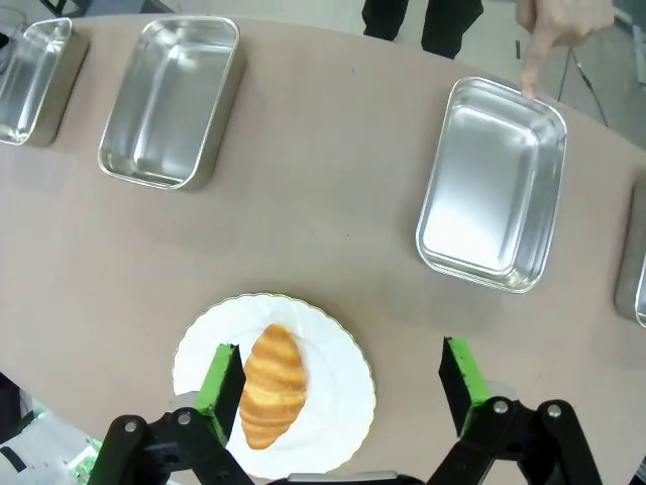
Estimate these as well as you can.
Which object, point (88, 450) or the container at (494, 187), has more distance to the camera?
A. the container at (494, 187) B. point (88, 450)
B. point (88, 450)

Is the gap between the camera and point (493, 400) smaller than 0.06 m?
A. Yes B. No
B. No

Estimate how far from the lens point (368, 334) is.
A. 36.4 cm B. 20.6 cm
A. 36.4 cm

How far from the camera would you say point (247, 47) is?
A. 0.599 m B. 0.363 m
B. 0.363 m

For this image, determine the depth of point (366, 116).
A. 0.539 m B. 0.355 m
B. 0.355 m

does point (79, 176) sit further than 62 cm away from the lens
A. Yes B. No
B. No

